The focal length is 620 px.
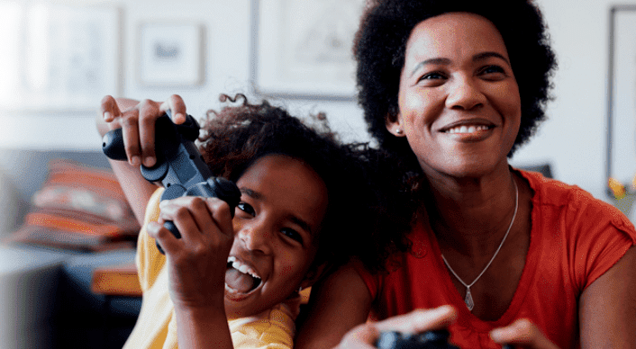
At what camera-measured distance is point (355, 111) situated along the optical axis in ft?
10.6

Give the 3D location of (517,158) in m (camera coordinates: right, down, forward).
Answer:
(1.00, -0.08, 3.17)

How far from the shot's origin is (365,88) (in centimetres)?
120

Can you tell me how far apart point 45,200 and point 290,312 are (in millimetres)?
2023

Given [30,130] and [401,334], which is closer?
[401,334]

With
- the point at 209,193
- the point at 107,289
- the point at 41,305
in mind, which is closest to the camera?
the point at 209,193

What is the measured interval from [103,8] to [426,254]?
8.74 feet

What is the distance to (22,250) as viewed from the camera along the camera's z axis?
244 cm

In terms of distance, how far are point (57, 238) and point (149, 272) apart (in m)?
1.69

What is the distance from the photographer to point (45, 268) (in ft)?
7.04

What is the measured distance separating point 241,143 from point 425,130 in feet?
1.02

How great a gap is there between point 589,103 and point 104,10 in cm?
247

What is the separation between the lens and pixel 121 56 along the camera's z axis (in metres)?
3.16

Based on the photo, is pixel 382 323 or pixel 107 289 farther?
pixel 107 289

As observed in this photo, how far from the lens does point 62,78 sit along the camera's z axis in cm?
315

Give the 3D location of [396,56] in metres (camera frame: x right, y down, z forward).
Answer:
(0.14, -0.21, 1.09)

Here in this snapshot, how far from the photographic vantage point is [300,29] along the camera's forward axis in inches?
125

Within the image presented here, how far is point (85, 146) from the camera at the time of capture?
3.16 meters

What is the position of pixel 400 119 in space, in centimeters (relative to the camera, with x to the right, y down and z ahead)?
(15, -10, 113)

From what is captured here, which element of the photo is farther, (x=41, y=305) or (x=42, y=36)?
(x=42, y=36)

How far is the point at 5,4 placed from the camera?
315cm

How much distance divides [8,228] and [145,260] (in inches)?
79.8

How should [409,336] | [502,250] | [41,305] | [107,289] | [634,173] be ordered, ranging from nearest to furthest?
1. [409,336]
2. [502,250]
3. [107,289]
4. [41,305]
5. [634,173]
